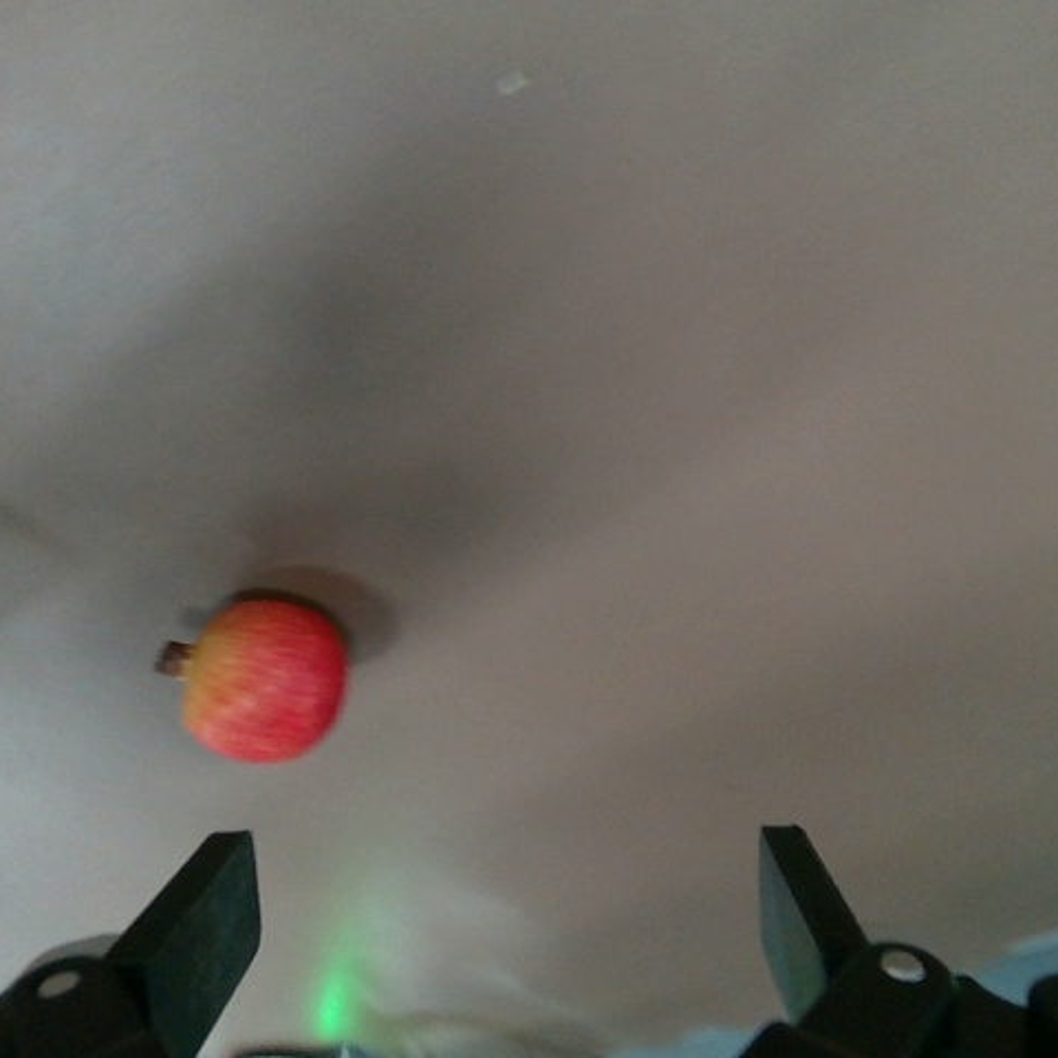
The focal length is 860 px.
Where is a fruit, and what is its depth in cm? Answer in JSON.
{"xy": [263, 673], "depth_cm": 38.5}
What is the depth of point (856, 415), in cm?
34.9
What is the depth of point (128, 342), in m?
0.326
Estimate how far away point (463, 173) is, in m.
0.285
